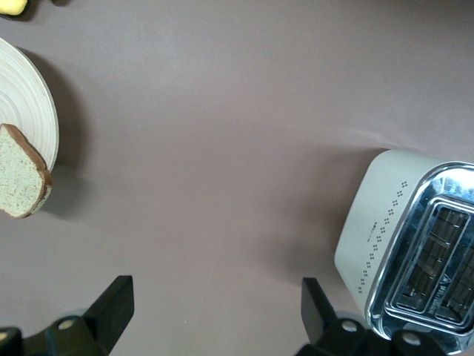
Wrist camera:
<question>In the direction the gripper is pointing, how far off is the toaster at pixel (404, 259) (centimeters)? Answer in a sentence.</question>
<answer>Moving straight along its axis, the tool tip reaches the level of the toaster at pixel (404, 259) after 18.2 cm.</answer>
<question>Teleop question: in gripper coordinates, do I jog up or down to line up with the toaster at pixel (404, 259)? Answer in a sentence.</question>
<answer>In the gripper's own frame, pointing straight at the toaster at pixel (404, 259) requires the gripper to move down.</answer>
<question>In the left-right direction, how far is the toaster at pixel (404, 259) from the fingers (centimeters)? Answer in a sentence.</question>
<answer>The left-right offset of the toaster at pixel (404, 259) with respect to the end effector is 21.8 cm right.</answer>
